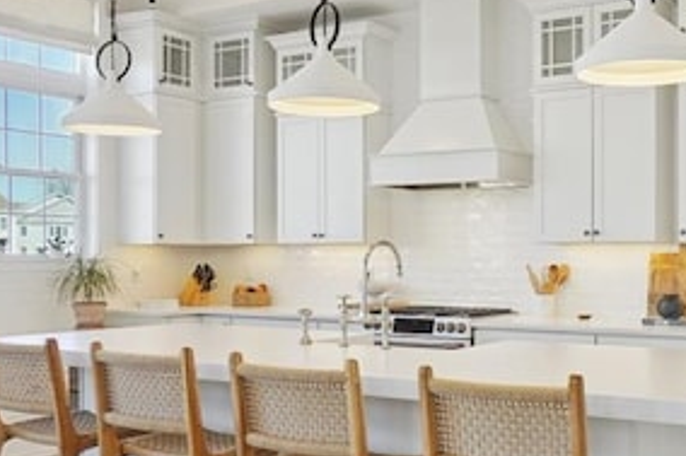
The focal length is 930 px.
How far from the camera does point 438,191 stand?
624 cm

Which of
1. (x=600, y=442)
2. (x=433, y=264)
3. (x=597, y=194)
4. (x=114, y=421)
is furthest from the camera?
(x=433, y=264)

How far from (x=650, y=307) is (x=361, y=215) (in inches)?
80.1

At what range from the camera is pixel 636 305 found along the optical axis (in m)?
5.37

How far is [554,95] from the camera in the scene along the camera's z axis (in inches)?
212

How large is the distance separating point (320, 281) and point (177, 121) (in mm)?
1500

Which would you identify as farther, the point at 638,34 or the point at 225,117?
the point at 225,117

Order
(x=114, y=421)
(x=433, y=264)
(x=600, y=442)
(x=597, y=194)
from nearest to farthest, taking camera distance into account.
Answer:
1. (x=600, y=442)
2. (x=114, y=421)
3. (x=597, y=194)
4. (x=433, y=264)

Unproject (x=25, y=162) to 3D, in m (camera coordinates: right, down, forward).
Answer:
(-2.05, -0.42, 6.46)

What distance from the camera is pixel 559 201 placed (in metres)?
5.37

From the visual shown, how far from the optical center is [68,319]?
6564mm

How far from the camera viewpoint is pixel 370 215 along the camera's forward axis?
624 centimetres

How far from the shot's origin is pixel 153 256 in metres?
7.09

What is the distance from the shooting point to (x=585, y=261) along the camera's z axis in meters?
5.58

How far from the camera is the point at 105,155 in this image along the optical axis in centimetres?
679

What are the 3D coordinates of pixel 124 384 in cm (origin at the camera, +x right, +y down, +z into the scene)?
(-70, 52, 315)

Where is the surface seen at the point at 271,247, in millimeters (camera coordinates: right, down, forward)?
(-515, 149, 7104)

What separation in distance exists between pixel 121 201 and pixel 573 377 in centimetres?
519

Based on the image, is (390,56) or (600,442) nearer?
(600,442)

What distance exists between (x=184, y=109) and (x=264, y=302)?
1485 millimetres

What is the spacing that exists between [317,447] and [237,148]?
4368 mm

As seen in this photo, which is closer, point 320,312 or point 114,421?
point 114,421

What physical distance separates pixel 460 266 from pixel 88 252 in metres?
2.60
